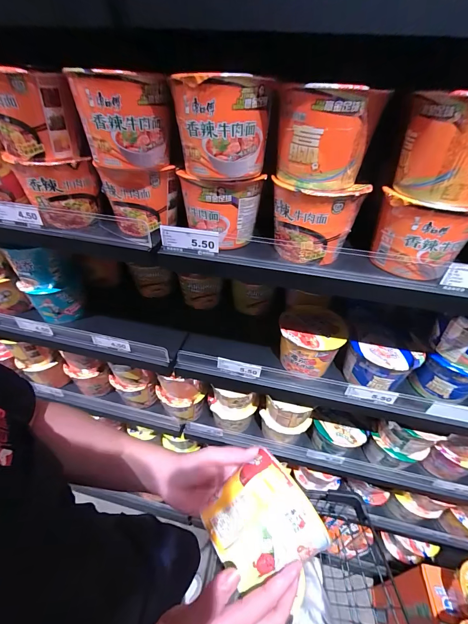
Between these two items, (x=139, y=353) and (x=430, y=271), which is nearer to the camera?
(x=430, y=271)

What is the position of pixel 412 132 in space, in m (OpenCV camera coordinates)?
(0.205, -0.206, 0.331)

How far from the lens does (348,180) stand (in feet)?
1.230

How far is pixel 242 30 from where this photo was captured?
284mm

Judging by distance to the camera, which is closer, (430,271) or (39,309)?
(430,271)

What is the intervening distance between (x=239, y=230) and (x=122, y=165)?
183 millimetres

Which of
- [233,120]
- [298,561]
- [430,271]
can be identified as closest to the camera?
[298,561]

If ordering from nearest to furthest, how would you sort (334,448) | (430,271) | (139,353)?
(430,271), (139,353), (334,448)

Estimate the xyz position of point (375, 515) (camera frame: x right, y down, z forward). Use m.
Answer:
(0.417, 0.602, 0.851)

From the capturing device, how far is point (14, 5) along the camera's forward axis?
0.300m

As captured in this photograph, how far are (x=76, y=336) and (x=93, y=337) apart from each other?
0.165 feet

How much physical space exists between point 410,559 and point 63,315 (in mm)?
1249

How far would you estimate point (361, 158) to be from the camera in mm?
363

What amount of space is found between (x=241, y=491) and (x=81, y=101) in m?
0.512

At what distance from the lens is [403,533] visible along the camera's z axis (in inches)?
33.56

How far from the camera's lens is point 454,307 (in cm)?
39.0

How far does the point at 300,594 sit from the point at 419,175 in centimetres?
80.5

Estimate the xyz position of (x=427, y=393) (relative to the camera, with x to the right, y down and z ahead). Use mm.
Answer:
(377, 158, 562)

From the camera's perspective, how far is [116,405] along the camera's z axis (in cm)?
78.4

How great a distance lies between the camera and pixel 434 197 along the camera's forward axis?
33.8 centimetres

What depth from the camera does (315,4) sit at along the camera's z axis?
255 millimetres

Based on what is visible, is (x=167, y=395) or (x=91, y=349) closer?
(x=91, y=349)

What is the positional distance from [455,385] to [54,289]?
0.826 metres
